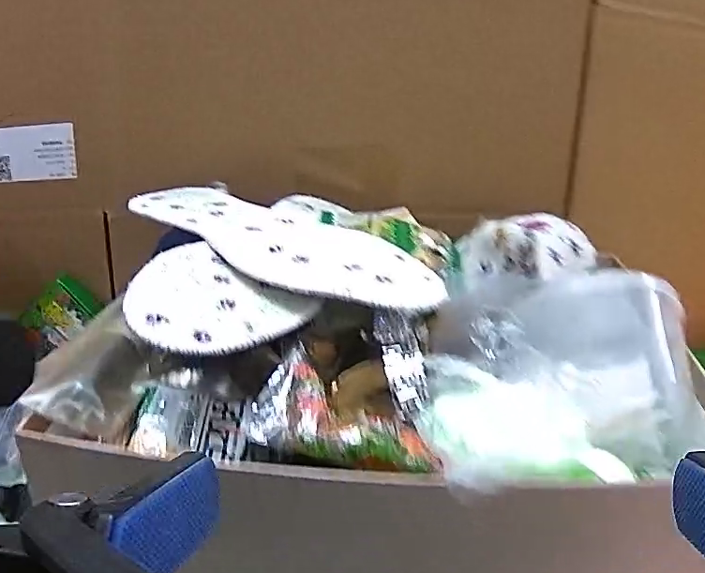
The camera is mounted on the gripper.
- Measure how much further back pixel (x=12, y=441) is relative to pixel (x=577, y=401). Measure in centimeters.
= 13.8
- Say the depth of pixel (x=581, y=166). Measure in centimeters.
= 47.6
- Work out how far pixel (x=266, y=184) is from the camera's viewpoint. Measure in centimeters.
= 48.0
